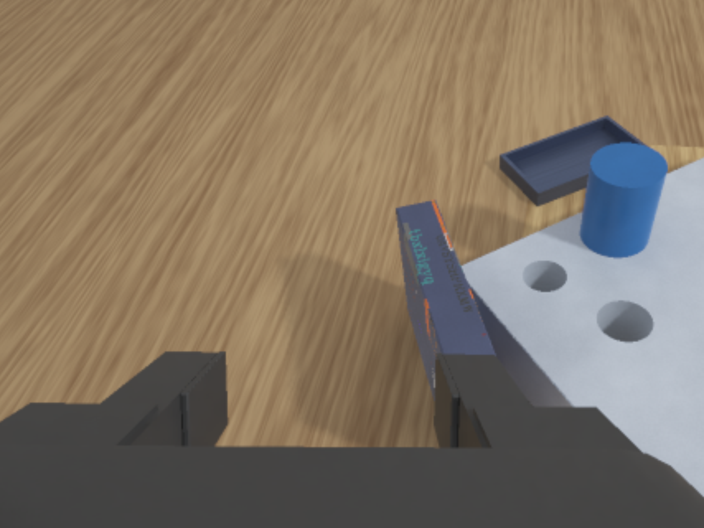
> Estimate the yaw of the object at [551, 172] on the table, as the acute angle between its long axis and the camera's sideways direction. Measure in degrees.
22
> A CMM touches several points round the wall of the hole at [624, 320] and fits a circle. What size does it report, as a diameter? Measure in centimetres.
2.4
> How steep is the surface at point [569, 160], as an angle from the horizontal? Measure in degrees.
0
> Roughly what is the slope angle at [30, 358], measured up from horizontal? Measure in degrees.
0
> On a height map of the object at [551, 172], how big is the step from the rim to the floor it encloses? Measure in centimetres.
0.8
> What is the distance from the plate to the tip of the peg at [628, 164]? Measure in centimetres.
4.2
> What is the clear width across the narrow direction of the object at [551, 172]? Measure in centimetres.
3.9
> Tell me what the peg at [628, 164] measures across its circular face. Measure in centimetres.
3.3
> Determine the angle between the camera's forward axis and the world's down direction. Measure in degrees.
46
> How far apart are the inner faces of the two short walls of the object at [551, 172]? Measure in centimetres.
7.5
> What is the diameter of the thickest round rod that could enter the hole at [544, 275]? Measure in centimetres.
2.1
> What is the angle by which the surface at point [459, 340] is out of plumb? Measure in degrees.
90
